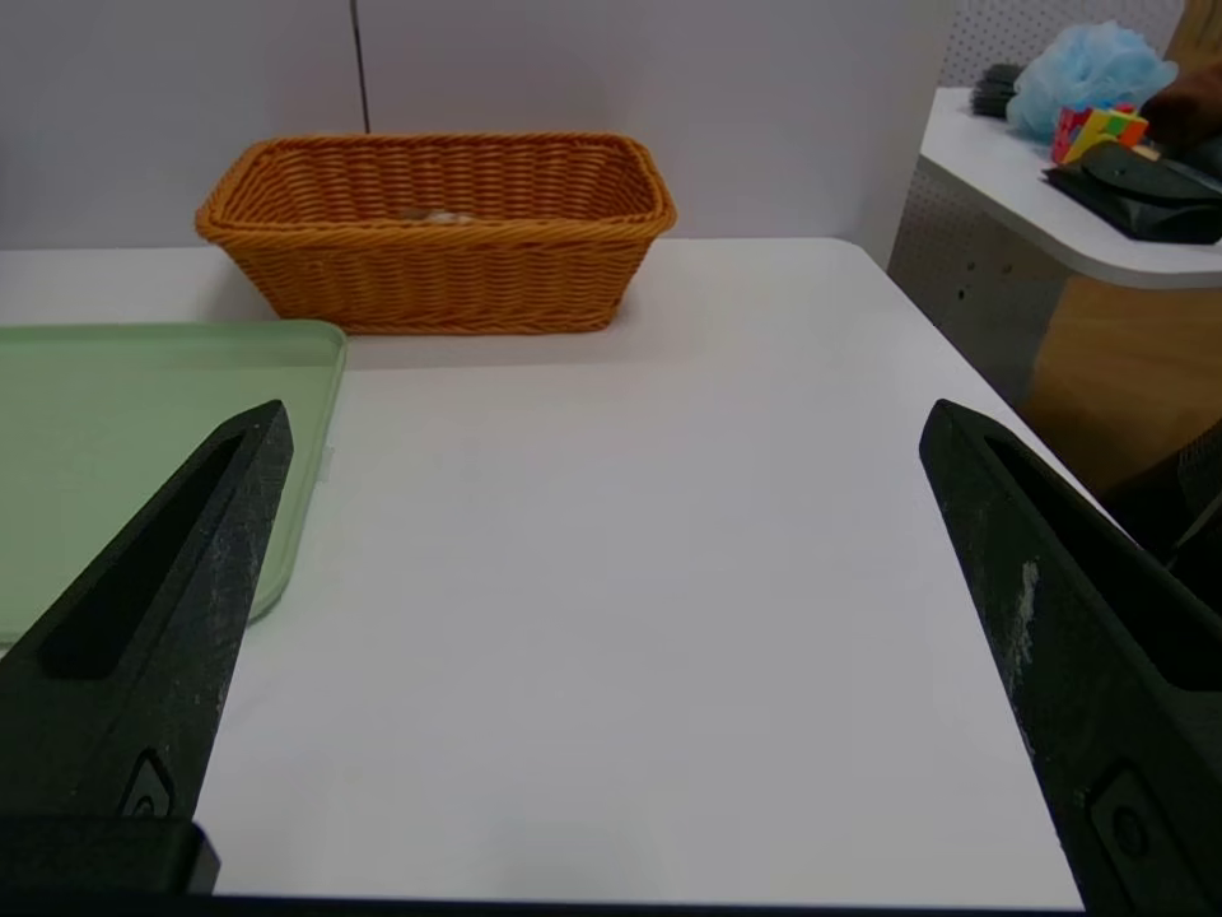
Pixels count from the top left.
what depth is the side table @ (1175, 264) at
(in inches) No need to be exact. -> The depth is 26 in.
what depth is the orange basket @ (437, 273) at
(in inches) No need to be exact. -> The depth is 20 in.
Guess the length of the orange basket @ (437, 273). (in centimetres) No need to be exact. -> Around 27 cm, longest side.
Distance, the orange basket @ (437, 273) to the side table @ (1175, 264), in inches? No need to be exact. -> Around 23 in.
